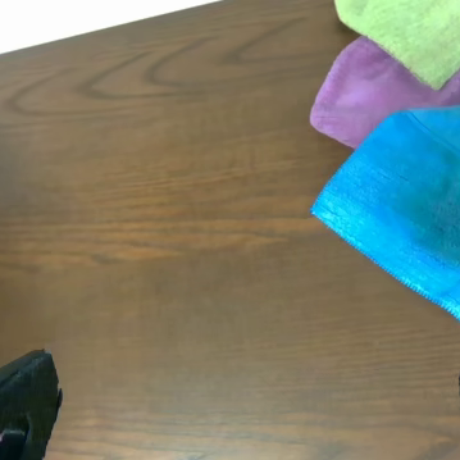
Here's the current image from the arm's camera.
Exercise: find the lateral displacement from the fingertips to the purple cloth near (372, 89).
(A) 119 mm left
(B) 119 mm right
(B)

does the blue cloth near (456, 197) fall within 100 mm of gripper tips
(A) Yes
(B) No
(B)

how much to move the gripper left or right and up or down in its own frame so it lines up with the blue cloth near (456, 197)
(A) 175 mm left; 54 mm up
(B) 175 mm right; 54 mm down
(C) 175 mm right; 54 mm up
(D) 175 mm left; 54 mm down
(B)

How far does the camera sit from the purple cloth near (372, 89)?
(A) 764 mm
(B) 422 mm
(B)

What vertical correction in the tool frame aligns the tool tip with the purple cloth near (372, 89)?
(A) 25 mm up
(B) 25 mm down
(A)

